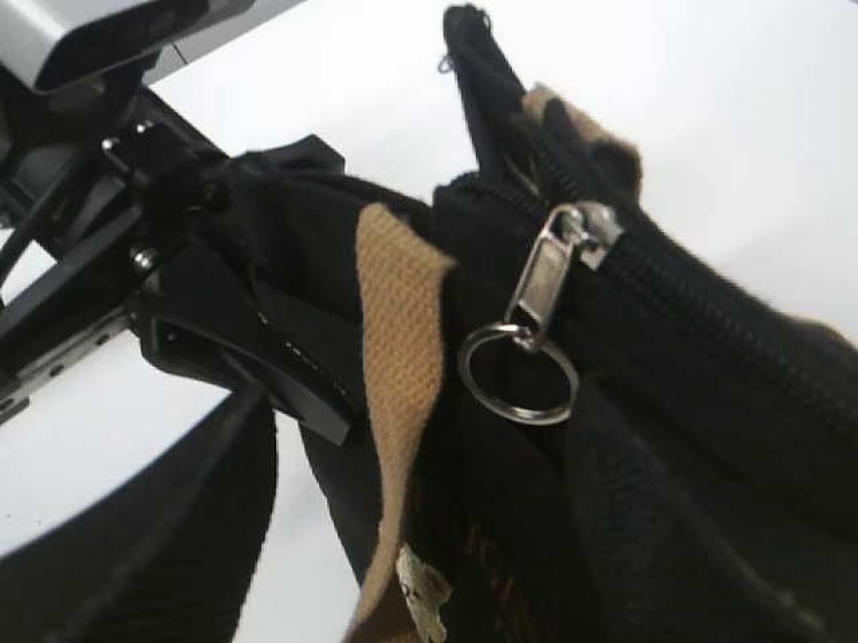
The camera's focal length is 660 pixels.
**Question:** Work out how far left or right the zipper at pixel (x=550, y=288) is from the claw. Answer in cm. Roughly is fine.
**Answer:** right by 2

**Question:** Find the distance between the zipper at pixel (x=550, y=288) and the camera. Answer in cm. Roughly is fine.
**Answer:** 11

**Question:** My camera shows the zipper at pixel (x=550, y=288); should I move up or down in this frame to point straight at it?
**Answer:** up

